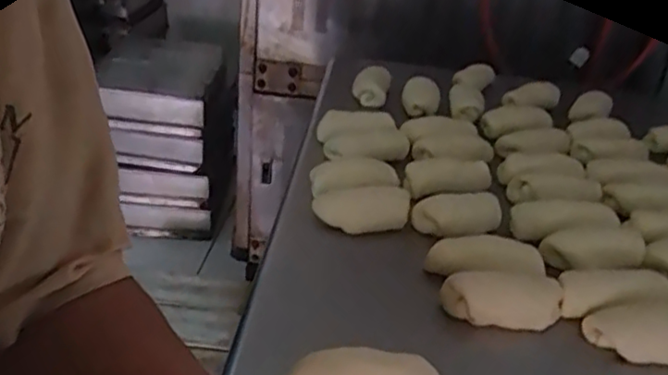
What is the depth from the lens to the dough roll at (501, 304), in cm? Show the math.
Edge pixels: (439, 293), (559, 306)
Real span across the view ≈ 11.8 cm
Apparent span = √((559 − 439)² + (306 − 293)²) = 121 px
Focal length ≈ 660 px
Distance = focal length × real span ÷ apparent span = 660 × 11.8 ÷ 121 = 64.4 cm
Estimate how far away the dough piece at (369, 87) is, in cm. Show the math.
Edge pixels: (372, 65), (372, 108)
Real span across the view ≈ 6.9 cm
Apparent span = 108 − 65 = 43 px
Distance = focal length × real span ÷ apparent span = 660 × 6.9 ÷ 43 = 105.9 cm
